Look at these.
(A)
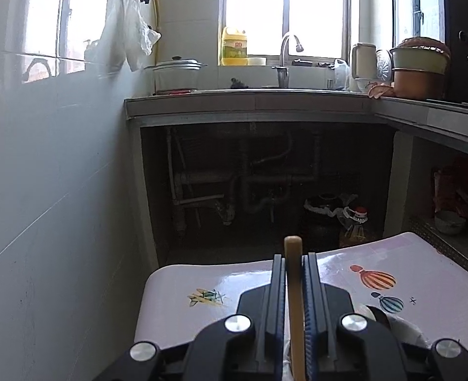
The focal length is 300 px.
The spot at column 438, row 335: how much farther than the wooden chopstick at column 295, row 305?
About 0.208 m.
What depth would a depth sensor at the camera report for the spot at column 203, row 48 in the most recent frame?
The spot at column 203, row 48 in the most recent frame sits about 1.494 m away.
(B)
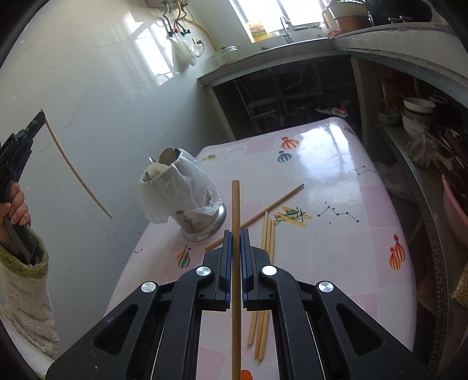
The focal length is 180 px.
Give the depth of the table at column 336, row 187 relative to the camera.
The depth is 0.318 m.
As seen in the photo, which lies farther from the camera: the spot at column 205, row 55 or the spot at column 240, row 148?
My answer is the spot at column 205, row 55.
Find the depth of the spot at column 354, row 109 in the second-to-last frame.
1.069 m.
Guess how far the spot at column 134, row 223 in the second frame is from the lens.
About 0.676 m from the camera.
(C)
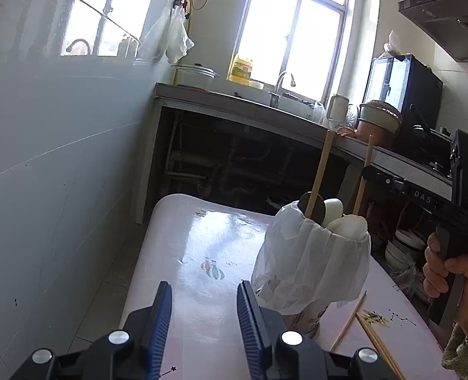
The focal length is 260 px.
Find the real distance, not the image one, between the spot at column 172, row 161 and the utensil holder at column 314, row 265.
About 1.584 m, straight-line.
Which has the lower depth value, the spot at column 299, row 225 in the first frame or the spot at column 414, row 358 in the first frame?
It's the spot at column 414, row 358 in the first frame.
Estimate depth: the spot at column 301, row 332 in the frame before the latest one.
0.042 m or so.
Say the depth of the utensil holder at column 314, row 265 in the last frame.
Somewhere near 0.242 m.
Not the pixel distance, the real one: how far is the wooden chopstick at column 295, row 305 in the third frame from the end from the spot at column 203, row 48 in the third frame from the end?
1.606 m
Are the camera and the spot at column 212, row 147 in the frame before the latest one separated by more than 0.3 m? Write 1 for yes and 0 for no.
1
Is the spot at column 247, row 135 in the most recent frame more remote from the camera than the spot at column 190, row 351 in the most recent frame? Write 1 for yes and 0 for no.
1
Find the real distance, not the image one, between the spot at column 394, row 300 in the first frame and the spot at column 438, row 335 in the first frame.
Around 0.102 m, point to point.
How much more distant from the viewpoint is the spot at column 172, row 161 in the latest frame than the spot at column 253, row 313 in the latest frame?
1.628 m behind.
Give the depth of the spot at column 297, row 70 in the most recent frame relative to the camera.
Looks like 1.795 m.
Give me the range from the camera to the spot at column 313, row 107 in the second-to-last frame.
1.251 m, roughly.
